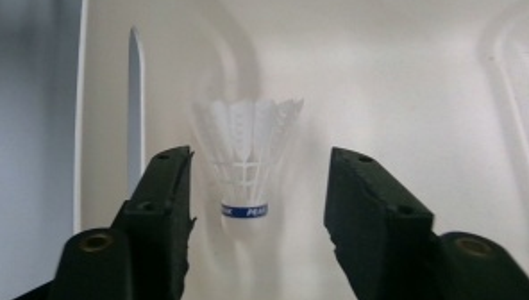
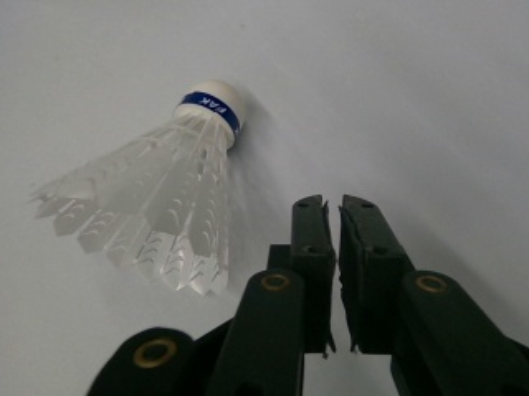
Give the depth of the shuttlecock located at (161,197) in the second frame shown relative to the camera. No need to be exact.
About 105 millimetres

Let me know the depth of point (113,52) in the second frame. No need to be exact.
About 194 millimetres

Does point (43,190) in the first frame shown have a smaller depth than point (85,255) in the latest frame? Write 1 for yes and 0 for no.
0

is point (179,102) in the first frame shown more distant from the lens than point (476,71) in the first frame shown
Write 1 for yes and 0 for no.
0

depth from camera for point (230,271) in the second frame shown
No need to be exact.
About 138 millimetres

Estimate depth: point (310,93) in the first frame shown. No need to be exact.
About 268 millimetres

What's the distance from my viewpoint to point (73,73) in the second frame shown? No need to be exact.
About 196 millimetres

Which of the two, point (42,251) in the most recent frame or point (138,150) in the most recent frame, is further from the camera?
Point (42,251) in the most recent frame

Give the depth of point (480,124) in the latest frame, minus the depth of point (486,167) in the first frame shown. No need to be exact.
-127 millimetres

